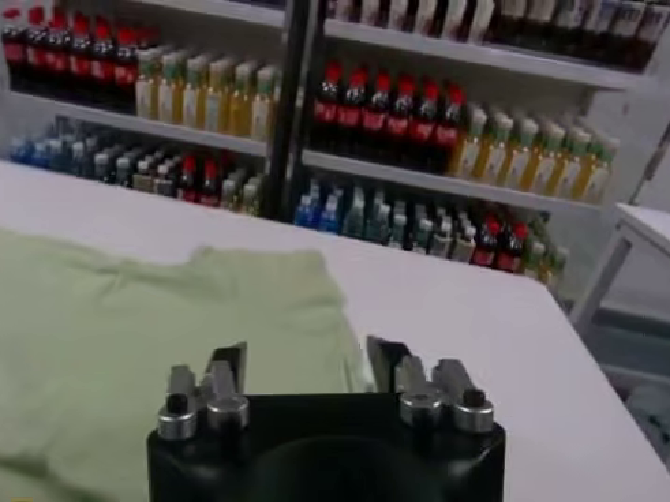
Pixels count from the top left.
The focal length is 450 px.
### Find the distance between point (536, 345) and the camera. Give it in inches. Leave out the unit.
20.7

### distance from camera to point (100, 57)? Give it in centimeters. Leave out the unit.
128.3

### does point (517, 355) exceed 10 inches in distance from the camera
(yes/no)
Yes

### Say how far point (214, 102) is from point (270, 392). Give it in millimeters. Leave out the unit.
1135

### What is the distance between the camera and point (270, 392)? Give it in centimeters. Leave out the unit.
37.9

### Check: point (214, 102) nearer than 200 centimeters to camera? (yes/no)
Yes

